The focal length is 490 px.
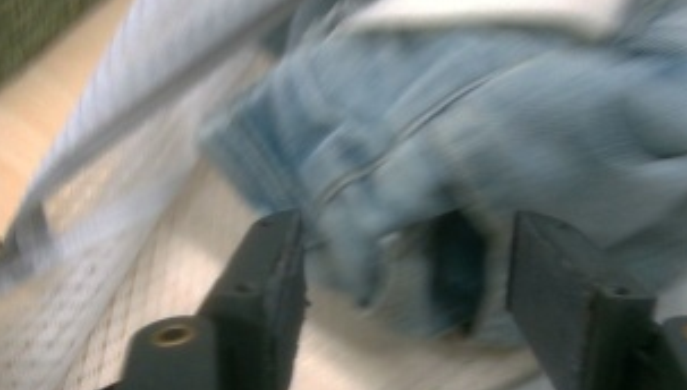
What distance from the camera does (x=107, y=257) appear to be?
7.83 inches

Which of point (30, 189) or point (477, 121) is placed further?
point (30, 189)

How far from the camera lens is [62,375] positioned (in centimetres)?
17.7

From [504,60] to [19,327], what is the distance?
194 mm

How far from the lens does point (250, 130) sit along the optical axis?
0.435 feet

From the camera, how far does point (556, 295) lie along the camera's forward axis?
77 mm

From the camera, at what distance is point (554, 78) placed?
105 millimetres

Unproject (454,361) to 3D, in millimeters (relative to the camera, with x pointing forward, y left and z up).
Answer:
(169, -39, -58)

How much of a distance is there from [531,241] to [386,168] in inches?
1.30

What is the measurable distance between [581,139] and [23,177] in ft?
0.748

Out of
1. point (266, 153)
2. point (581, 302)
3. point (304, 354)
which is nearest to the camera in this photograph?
point (581, 302)

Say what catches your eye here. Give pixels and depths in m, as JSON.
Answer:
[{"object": "blurred denim", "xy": [518, 132], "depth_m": 0.107}]

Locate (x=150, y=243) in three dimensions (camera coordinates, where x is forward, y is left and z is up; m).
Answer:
(0.200, 0.077, -0.020)

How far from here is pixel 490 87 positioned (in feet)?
0.356

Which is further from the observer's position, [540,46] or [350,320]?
[350,320]

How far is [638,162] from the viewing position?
0.335 ft

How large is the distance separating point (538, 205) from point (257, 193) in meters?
0.079

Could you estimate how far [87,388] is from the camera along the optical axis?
174 mm
